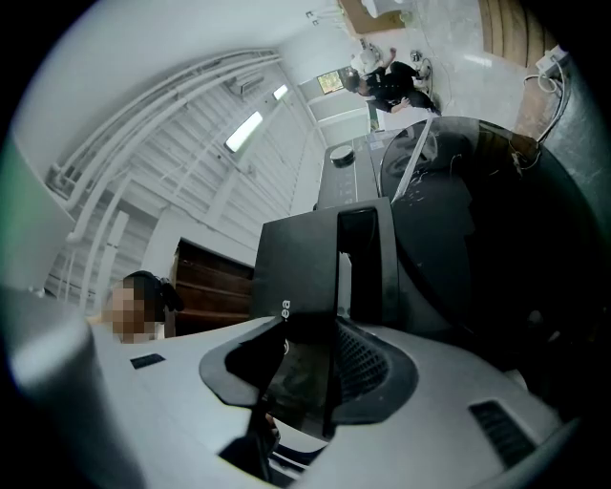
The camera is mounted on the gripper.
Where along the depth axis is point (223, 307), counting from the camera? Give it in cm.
~144.6 cm

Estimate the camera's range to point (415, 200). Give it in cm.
~17.6 cm

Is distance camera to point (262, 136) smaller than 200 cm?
No

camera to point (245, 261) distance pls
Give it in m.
~1.951 m

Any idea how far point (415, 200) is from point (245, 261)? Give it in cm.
~208.3 cm

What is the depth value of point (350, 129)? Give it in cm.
~465.5 cm

